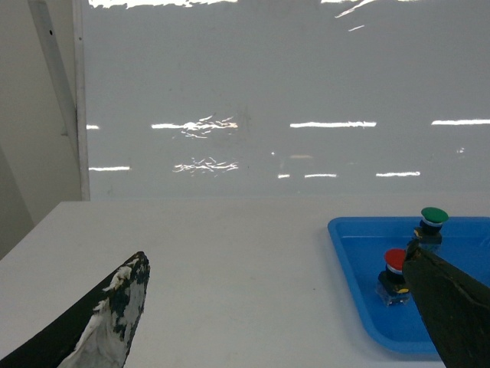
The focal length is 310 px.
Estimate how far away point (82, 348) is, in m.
0.067
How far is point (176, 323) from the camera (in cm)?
41.0
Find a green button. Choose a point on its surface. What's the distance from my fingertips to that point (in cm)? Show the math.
Where the fingertips would meet: at (279, 262), depth ≈ 10.0 cm
Green button: at (434, 215), depth ≈ 47.9 cm
Ahead = object depth − fingertip depth = 47.9 − 10.0 = 37.9 cm
Right of the fingertips ≈ 27.2 cm
Down from the fingertips ≈ 1.2 cm
Straight-line distance = √(ahead² + right² + down²) = √(37.9² + 27.2² + 1.2²) = 46.7 cm
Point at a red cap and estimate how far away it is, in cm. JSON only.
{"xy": [393, 256], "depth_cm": 39.8}
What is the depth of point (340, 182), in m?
0.705
